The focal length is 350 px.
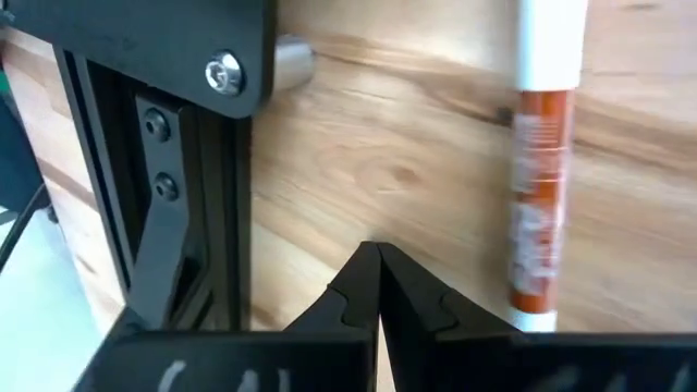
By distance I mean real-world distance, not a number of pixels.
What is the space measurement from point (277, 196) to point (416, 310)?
0.235 feet

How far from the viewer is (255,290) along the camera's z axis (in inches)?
6.26

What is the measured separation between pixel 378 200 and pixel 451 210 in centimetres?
2.1

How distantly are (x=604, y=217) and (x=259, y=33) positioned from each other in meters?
0.083

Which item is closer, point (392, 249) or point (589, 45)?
point (589, 45)

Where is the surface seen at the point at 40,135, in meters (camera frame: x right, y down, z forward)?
(-0.171, -0.035, 0.193)

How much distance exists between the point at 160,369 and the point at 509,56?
3.08 inches

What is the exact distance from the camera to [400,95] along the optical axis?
0.282 feet

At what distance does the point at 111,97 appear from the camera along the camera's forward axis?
0.385ft

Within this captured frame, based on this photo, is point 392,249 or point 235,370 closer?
point 235,370

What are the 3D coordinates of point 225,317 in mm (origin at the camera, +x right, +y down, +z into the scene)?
(-51, 48, 142)

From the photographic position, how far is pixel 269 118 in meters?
0.108

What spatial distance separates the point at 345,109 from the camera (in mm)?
95

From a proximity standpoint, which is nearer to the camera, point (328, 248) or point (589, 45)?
point (589, 45)

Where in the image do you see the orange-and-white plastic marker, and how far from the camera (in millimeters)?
(540, 196), 75 millimeters

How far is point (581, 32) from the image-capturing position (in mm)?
63

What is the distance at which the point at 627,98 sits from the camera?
66 mm

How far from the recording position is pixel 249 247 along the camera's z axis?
142mm
